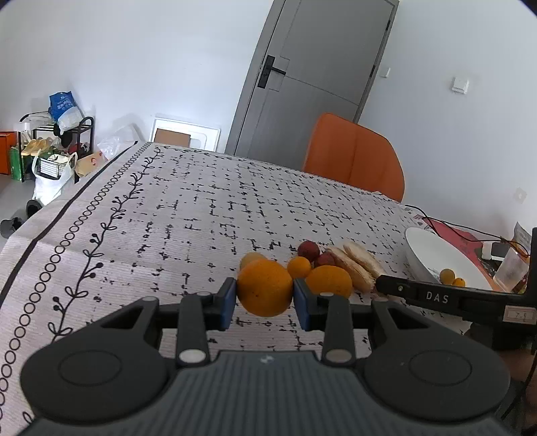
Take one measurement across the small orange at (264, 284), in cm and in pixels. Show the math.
Actual size ≈ 3.3 cm
Endpoints: (264, 259), (264, 316)
Size in the image = 316 − 259 = 57 px
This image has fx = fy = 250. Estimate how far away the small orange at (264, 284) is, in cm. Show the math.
Depth = focal length × actual size ÷ size in the image = 250 × 3.3 ÷ 57 = 14.5 cm
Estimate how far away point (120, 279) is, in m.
0.170
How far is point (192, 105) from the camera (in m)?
1.490
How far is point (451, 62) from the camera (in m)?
0.846
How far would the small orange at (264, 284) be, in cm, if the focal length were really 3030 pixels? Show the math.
Depth = focal length × actual size ÷ size in the image = 3030 × 3.3 ÷ 57 = 175.4 cm
